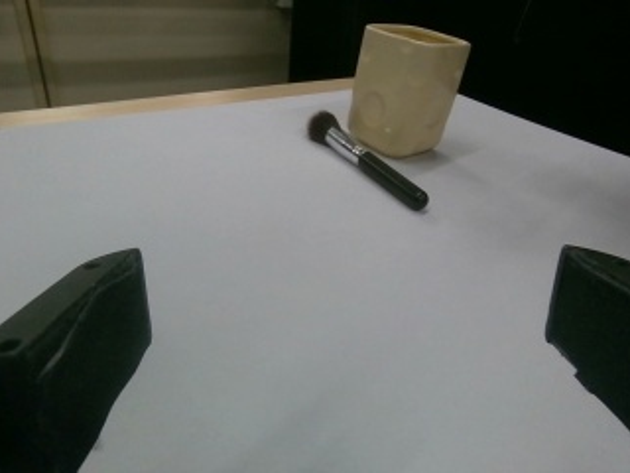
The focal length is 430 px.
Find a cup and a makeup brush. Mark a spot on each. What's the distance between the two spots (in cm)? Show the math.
Cup: pixel (414, 58), depth ~ 36.6 cm
Makeup brush: pixel (327, 133), depth ~ 41.6 cm
Difference in the image plane ~ 8.9 cm
Depth difference = 41.6 - 36.6 = 5.0 cm
Distance = sqrt(difference in the image plane**2 + depth difference**2) = sqrt(8.9**2 + 5.0**2) = 10.2 cm
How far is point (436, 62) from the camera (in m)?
0.37
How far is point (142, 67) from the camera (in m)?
1.50
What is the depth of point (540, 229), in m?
0.35
